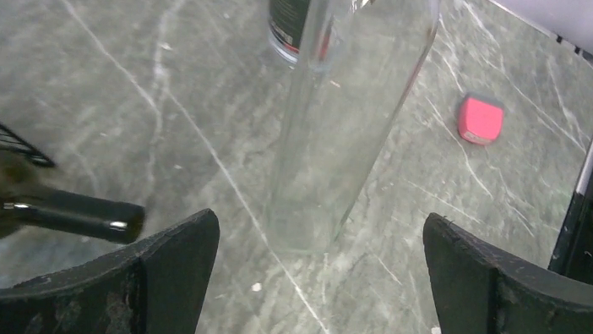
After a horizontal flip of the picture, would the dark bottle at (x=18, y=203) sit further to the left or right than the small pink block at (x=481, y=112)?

Right.

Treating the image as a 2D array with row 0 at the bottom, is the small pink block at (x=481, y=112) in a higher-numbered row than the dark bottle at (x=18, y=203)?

Yes.

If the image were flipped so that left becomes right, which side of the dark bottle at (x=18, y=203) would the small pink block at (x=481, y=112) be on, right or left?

Left.

